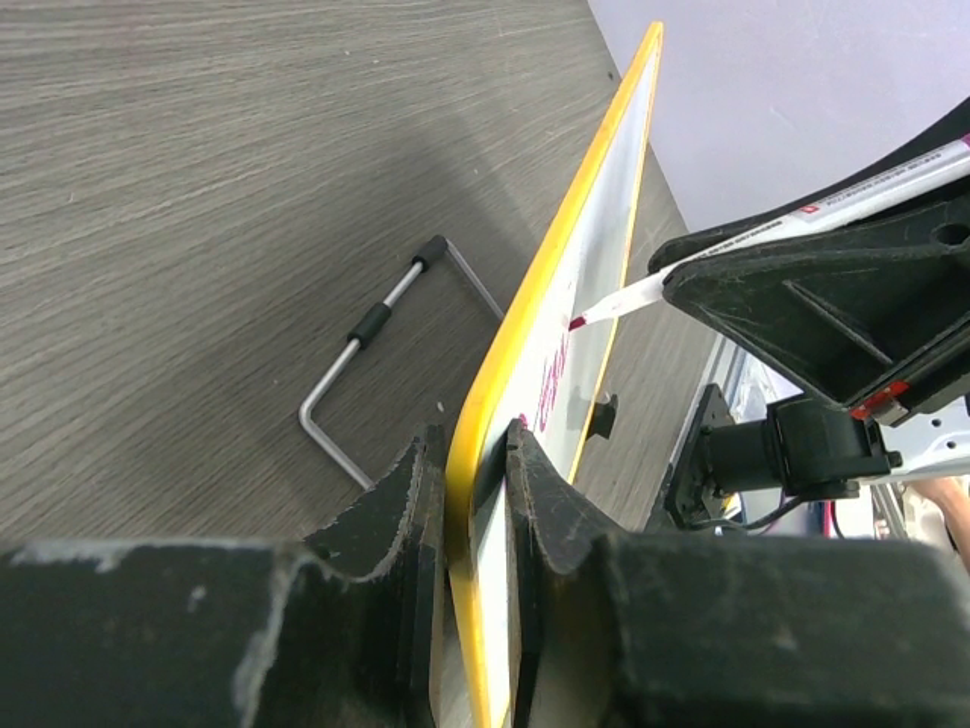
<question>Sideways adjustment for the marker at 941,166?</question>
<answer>Just about 13.7 cm to the right.</answer>
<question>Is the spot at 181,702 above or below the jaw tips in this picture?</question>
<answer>The spot at 181,702 appears below the jaw tips in the picture.</answer>
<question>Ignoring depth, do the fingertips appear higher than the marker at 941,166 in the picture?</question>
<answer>No.</answer>
